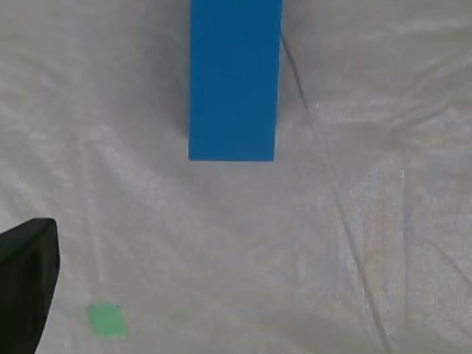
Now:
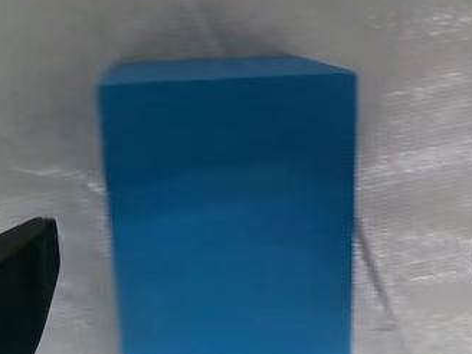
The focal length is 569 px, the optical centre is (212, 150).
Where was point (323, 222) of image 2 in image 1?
[267, 39]
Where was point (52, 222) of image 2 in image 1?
on the gripper
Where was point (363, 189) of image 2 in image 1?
[298, 51]
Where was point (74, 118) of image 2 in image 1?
[172, 6]
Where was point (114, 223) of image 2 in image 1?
[192, 31]
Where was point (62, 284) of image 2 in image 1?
[158, 82]
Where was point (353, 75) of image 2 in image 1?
out of view
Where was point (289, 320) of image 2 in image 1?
[253, 77]
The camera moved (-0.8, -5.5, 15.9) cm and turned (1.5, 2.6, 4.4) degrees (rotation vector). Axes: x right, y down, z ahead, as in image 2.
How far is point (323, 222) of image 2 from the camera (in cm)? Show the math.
Same point in image 1: (267, 39)
Lens distortion: small
Corrected for the turn = (267, 39) rotated by (-1.5, -2.6, -4.4) degrees = (233, 52)
Parallax in y = 52 − 222 = -170 px
Pixels from centre = 52 − 150 = -98 px
Depth = (focal length × move down − pixels from centre × move ahead) ÷ parallax = (569 × (-5.5) − (-98) × 15.9) ÷ (-170) = (-3129.5 − (-1558.2)) ÷ (-170) = -1571.3 ÷ (-170) = 9.2 cm
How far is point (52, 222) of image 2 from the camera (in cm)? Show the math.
Same point in image 1: it moves with the camera, so can't triangulate
Depth ≈ 10.5 cm
